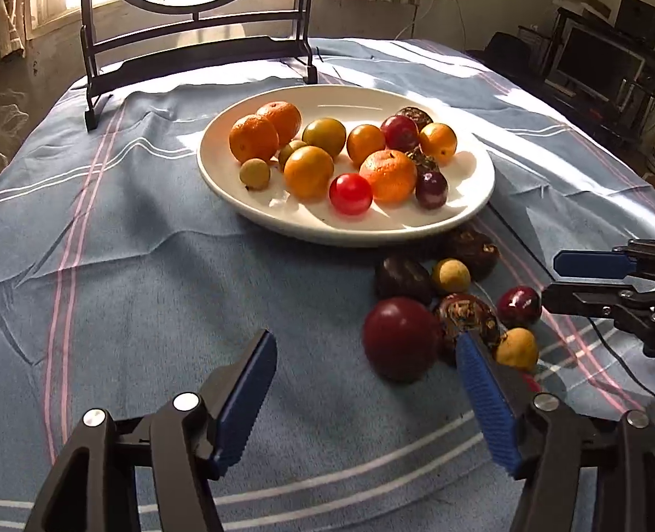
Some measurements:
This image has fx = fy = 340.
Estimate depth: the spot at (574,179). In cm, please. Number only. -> 33
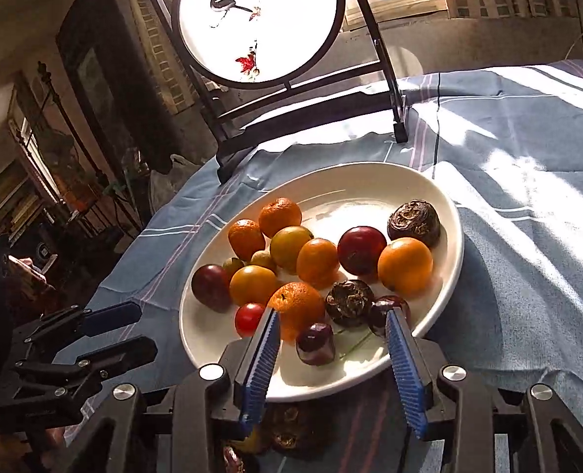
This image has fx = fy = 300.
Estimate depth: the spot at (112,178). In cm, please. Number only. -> 189
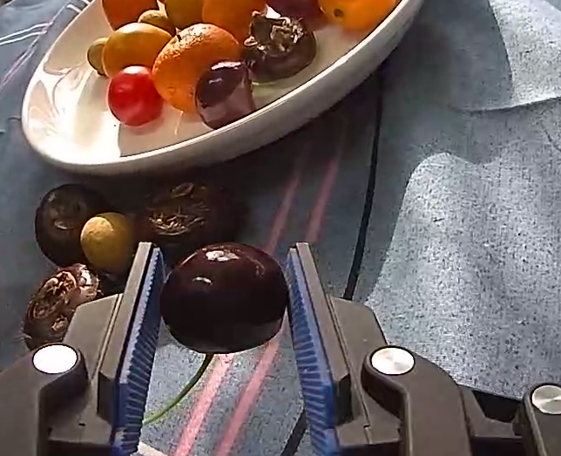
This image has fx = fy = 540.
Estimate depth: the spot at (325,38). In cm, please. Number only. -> 25
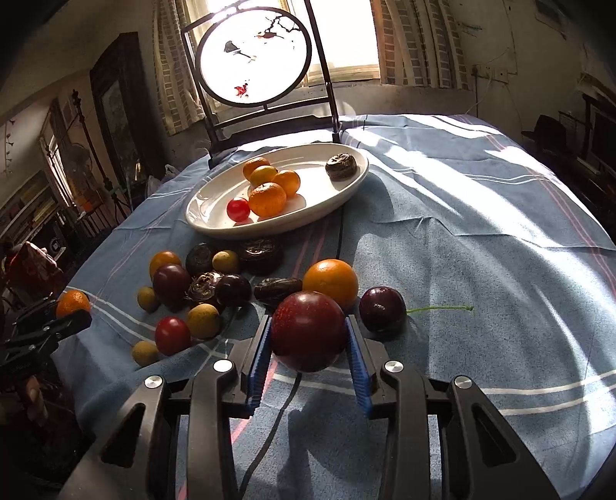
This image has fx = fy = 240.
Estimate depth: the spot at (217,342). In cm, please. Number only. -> 16
